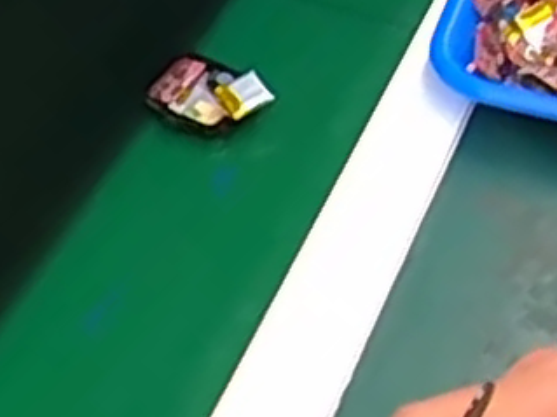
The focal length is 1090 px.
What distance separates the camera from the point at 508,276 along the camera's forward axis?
44.8 cm

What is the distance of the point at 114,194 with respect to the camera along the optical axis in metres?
0.502

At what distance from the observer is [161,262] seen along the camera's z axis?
477 millimetres

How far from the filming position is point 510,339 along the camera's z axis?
431mm

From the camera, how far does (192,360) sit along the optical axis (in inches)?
17.35

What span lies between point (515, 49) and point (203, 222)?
0.530 ft

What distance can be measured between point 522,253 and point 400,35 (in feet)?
0.456

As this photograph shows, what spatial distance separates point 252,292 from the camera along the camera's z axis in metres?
0.458

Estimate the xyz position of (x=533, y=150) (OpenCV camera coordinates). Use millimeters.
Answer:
(113, -26, 472)

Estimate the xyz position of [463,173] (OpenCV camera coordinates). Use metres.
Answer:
(0.081, -0.015, 0.472)

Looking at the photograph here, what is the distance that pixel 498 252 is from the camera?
1.490 feet

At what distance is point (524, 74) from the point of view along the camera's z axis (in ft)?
1.594

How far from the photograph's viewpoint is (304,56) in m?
0.514

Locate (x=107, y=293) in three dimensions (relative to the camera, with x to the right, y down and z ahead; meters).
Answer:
(-0.069, 0.035, 0.468)
